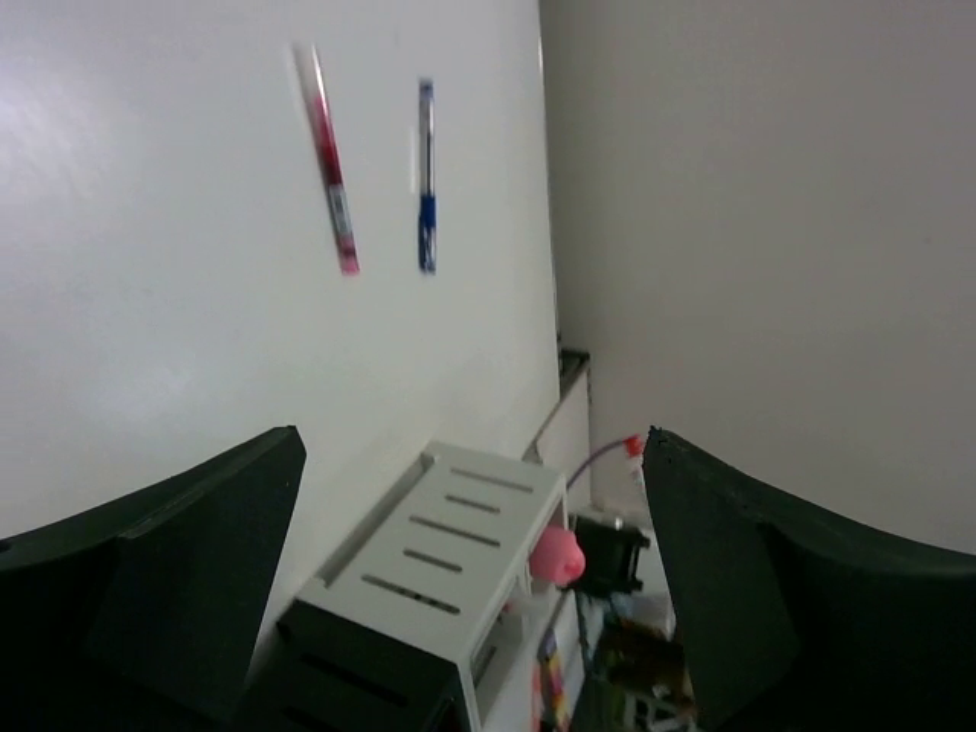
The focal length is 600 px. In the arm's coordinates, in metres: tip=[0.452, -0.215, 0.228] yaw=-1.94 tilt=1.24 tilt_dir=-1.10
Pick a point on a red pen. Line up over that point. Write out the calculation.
Red pen: at (324, 125)
Spot straight below the gripper: (26, 393)
Error right in the picture ~ 0.165 m
Error up in the picture ~ 0.147 m
Picture right, in the arm's axes = (cos(yaw), sin(yaw)) = (cos(-1.94), sin(-1.94)) = (-0.361, -0.933)
Picture up, in the arm's axes = (-sin(yaw), cos(yaw)) = (0.933, -0.361)
Move = error right * picture right + error up * picture up = 0.165 * (-0.361, -0.933) + 0.147 * (0.933, -0.361) = (0.078, -0.207) m
Goal = tip + move = (0.452, -0.215) + (0.078, -0.207) = (0.530, -0.422) m
Length of the move = sqrt(0.078**2 + (-0.207)**2) = 0.221 m
Lined up to begin with (within 0.02 m)? 0.221 >= 0.02, so no
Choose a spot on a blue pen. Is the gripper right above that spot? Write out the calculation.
Blue pen: at (429, 202)
Spot straight below the gripper: (26, 393)
Error right in the picture ~ 0.289 m
Error up in the picture ~ 0.120 m
Picture right, in the arm's axes = (cos(yaw), sin(yaw)) = (cos(-1.94), sin(-1.94)) = (-0.361, -0.933)
Picture up, in the arm's axes = (-sin(yaw), cos(yaw)) = (0.933, -0.361)
Move = error right * picture right + error up * picture up = 0.289 * (-0.361, -0.933) + 0.120 * (0.933, -0.361) = (0.008, -0.313) m
Goal = tip + move = (0.452, -0.215) + (0.008, -0.313) = (0.460, -0.528) m
Length of the move = sqrt(0.008**2 + (-0.313)**2) = 0.313 m
Lined up (within 0.02 m)? 0.313 >= 0.02, so no
